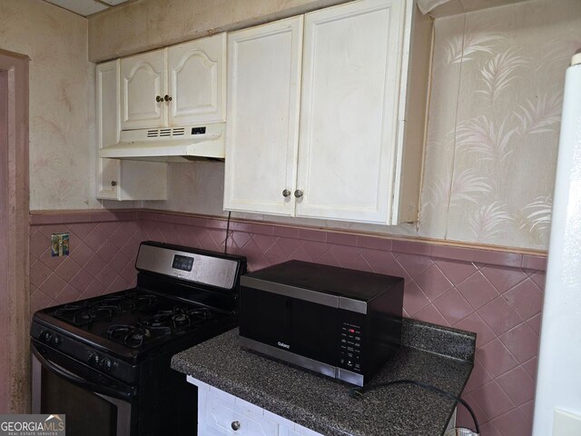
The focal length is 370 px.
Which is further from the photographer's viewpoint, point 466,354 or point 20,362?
point 20,362

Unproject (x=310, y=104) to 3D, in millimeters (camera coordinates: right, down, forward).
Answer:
(70, -390, 1283)

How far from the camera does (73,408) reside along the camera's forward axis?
1.50m

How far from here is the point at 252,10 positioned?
4.49 ft

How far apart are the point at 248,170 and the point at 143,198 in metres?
0.89

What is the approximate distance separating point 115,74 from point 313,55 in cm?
114

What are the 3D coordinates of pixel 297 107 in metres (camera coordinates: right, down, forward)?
(0.02, -0.38, 1.30)

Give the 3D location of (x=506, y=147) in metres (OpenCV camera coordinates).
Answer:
(0.71, -0.23, 1.23)

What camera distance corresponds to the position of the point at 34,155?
5.89ft

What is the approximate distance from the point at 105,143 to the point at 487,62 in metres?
1.74

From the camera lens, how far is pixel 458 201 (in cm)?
131

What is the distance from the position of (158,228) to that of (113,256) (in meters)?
0.29

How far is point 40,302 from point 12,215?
1.47 ft

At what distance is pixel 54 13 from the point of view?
180cm

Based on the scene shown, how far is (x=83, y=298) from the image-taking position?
2.04m

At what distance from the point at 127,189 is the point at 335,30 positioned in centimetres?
133

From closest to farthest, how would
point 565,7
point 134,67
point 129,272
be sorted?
point 565,7 → point 134,67 → point 129,272

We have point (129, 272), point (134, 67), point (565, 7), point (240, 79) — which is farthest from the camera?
point (129, 272)

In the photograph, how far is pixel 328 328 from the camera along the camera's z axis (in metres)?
1.15

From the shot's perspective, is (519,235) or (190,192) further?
(190,192)

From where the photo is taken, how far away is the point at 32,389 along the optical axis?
1757 millimetres

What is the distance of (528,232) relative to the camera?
1206 mm

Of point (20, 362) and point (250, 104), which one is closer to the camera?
point (250, 104)
